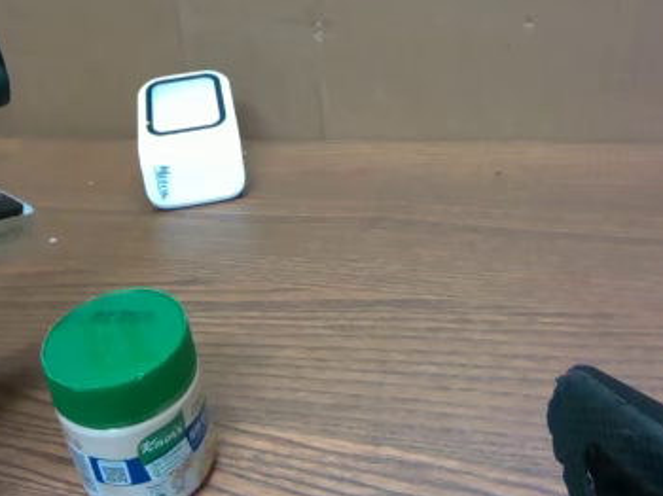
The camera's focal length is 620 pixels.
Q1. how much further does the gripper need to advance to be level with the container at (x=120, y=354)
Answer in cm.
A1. 13.2

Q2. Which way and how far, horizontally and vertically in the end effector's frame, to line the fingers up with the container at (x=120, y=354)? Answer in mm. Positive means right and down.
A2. [-60, 109]

